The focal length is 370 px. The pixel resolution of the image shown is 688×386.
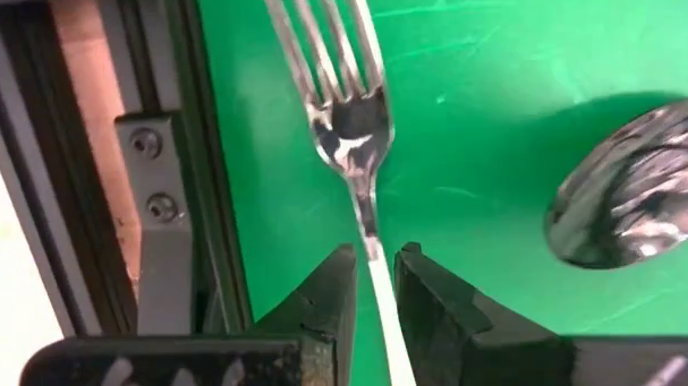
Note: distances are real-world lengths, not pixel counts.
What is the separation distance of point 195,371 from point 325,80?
89 millimetres

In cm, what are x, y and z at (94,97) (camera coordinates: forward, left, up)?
(11.4, 7.8, 3.0)

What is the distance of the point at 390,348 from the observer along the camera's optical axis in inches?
5.70

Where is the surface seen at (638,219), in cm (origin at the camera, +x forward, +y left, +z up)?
(8.4, -6.7, -0.6)

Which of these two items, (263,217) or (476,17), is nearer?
(476,17)

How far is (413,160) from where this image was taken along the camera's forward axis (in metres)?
0.12

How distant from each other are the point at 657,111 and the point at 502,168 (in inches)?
1.55

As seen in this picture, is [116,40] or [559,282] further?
[559,282]

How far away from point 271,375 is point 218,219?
0.10 m

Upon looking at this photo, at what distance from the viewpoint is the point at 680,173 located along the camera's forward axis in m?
0.08

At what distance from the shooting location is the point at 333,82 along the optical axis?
4.27 inches

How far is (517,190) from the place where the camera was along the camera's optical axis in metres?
0.12

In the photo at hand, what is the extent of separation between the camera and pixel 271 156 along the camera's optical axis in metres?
0.12

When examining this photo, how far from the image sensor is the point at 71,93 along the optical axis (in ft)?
0.37

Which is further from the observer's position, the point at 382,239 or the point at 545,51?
the point at 382,239

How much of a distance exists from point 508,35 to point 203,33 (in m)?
0.09

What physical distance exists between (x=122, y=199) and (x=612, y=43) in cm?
15.7

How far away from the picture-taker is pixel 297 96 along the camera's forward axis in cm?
11.5

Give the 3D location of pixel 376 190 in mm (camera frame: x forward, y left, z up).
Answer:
(123, -11, 1)

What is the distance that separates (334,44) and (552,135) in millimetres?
69

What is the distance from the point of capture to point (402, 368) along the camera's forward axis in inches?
5.82
